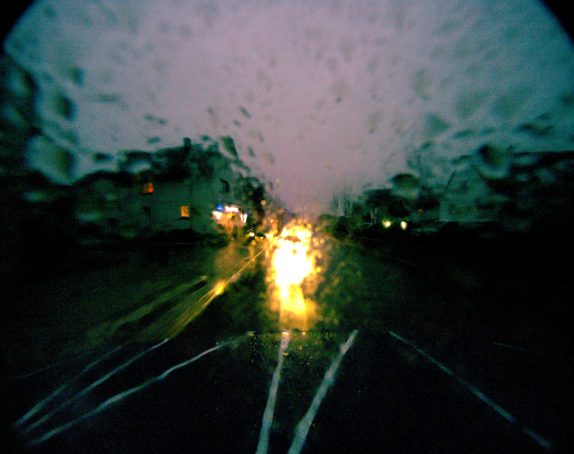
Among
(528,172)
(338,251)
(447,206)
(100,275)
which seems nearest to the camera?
(100,275)

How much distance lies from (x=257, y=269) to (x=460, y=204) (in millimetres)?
27337

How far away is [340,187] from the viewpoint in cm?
2372

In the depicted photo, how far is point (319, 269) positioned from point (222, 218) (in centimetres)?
1521

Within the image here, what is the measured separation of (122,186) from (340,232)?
2314 cm

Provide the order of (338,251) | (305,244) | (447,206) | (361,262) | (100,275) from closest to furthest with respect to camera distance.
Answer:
(100,275) → (361,262) → (338,251) → (305,244) → (447,206)

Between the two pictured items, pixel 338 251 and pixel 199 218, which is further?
pixel 199 218

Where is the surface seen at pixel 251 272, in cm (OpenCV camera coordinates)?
(-140, 165, 762)

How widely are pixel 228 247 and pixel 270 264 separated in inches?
348

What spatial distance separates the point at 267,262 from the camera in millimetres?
9636

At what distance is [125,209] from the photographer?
19681 mm

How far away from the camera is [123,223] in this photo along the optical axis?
779 inches

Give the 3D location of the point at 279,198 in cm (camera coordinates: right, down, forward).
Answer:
(-190, -687, 4528)

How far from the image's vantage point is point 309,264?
9621mm

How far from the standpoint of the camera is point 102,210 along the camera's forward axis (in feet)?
67.1

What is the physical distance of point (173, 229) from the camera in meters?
19.2

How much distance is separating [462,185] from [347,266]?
24.3 meters

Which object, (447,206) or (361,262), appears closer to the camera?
(361,262)

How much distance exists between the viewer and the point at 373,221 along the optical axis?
5730cm

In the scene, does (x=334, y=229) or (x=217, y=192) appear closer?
(x=217, y=192)

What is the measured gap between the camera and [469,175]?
2271 centimetres

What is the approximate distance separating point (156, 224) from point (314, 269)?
17.3 metres

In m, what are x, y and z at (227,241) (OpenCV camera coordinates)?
(-5.98, 1.15, 19.75)
